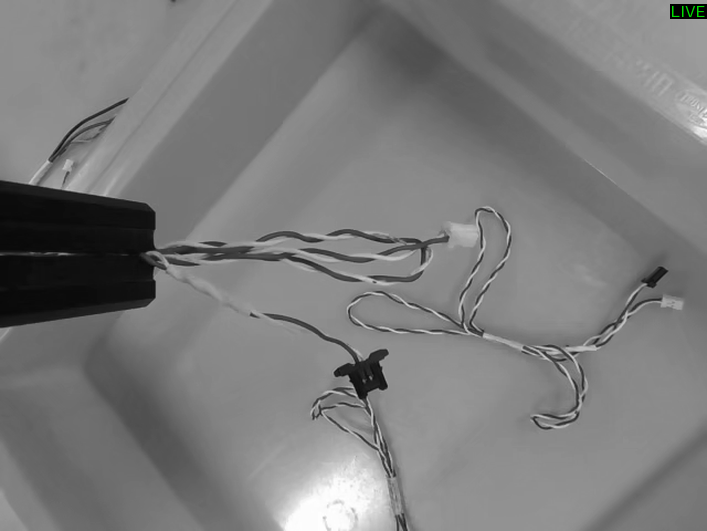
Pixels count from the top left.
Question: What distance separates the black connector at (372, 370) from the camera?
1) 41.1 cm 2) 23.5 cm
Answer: 2) 23.5 cm

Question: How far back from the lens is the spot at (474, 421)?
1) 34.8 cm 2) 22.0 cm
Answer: 2) 22.0 cm

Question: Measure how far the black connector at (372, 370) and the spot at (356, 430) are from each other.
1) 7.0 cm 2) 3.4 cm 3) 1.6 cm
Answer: 2) 3.4 cm

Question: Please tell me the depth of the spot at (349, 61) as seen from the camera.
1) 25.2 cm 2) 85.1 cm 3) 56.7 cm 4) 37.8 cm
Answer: 1) 25.2 cm

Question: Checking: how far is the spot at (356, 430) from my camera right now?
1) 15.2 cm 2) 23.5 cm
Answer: 2) 23.5 cm

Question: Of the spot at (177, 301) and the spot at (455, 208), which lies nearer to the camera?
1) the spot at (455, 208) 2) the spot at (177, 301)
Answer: 1) the spot at (455, 208)

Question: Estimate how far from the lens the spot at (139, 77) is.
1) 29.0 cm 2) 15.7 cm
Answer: 1) 29.0 cm

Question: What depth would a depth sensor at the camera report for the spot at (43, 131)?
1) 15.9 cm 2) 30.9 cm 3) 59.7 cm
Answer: 2) 30.9 cm

